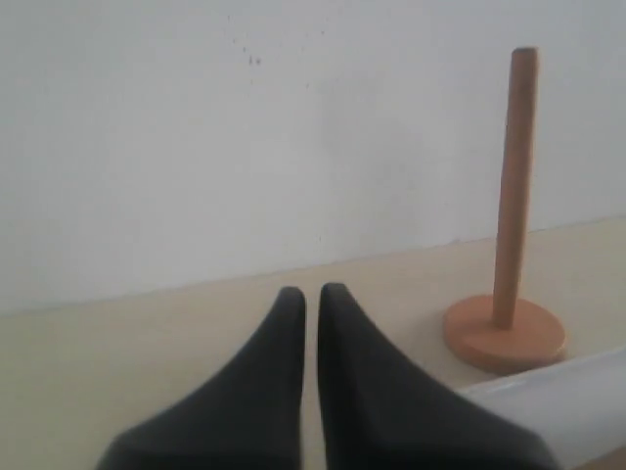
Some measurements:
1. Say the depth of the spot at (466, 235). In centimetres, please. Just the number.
79
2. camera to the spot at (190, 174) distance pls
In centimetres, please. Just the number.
67
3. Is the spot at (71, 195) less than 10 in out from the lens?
no
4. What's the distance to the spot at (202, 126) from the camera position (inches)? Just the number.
25
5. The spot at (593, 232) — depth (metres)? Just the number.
0.78
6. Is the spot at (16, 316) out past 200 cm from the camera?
no
